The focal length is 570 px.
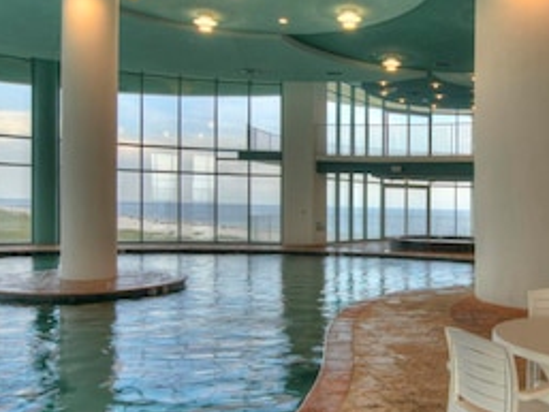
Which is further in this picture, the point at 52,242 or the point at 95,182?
the point at 52,242

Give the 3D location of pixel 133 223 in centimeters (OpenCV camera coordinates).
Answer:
(-459, 64, 2067)

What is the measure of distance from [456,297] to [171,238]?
45.0 ft

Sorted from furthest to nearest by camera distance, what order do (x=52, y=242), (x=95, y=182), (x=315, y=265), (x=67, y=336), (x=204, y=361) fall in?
(x=52, y=242)
(x=315, y=265)
(x=95, y=182)
(x=67, y=336)
(x=204, y=361)

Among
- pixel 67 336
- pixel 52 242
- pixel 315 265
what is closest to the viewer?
pixel 67 336

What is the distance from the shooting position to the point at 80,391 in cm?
477

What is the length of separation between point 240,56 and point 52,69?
669 cm

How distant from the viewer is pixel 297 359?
5.48 m

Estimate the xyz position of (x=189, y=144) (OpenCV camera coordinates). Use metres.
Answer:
(-2.70, -2.07, 20.47)

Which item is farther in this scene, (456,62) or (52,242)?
(52,242)

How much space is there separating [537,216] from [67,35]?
26.2ft

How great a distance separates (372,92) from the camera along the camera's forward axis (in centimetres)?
2185

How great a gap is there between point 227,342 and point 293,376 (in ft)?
4.81

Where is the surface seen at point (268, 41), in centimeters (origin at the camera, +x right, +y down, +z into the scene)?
(-1, -392, 1418)

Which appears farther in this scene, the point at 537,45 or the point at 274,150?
the point at 274,150

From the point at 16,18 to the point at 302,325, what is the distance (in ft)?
34.9

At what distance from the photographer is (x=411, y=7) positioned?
10.4m

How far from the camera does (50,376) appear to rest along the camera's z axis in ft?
17.1

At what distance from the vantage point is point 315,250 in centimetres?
1805

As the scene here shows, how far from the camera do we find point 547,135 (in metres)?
6.86

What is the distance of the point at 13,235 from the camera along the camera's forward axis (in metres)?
19.6

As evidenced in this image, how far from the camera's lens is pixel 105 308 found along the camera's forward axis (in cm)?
856

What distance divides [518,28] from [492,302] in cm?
360
